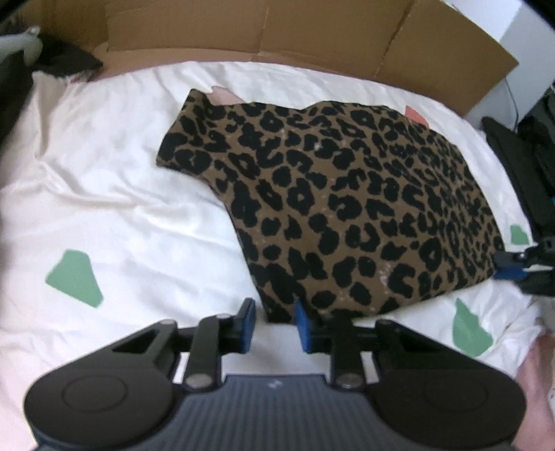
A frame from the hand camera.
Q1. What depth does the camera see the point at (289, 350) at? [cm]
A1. 15.8

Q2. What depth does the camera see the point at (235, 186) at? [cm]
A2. 17.1

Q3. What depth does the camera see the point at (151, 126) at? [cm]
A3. 21.3

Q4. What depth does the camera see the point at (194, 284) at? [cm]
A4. 16.6

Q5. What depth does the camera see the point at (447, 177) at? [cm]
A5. 23.1

